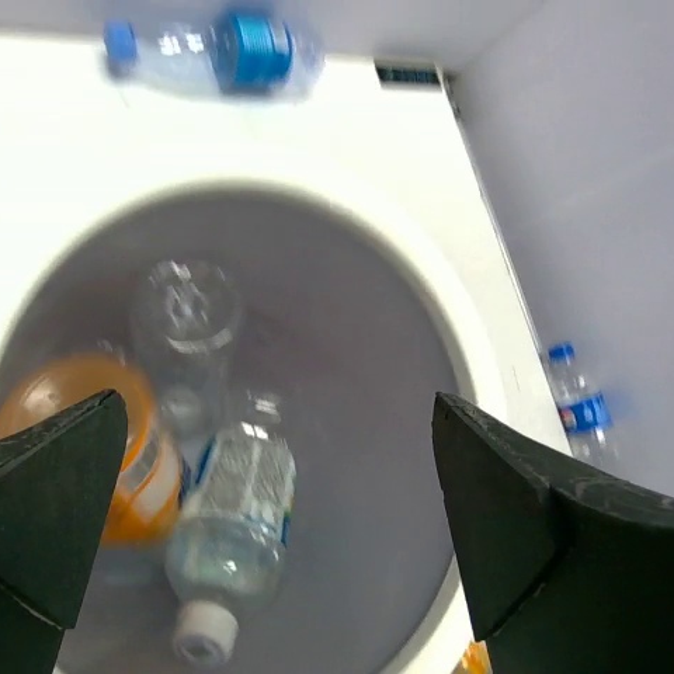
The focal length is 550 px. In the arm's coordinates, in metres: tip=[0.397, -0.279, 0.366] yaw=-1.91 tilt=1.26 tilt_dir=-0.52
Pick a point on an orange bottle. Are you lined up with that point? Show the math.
Orange bottle: at (143, 509)
Spot straight below the gripper: (165, 453)
Error right in the picture ~ -0.005 m
Error up in the picture ~ -0.024 m
Picture right, in the arm's axes = (cos(yaw), sin(yaw)) = (cos(-1.91), sin(-1.91)) = (-0.333, -0.943)
Picture up, in the arm's axes = (-sin(yaw), cos(yaw)) = (0.943, -0.333)
Move = error right * picture right + error up * picture up = -0.005 * (-0.333, -0.943) + (-0.024) * (0.943, -0.333) = (-0.021, 0.013) m
Target = tip + move = (0.397, -0.279) + (-0.021, 0.013) = (0.376, -0.266) m
Length of the move = sqrt((-0.021)**2 + 0.013**2) = 0.025 m
Lined up (within 0.02 m)? 0.025 >= 0.02, so no
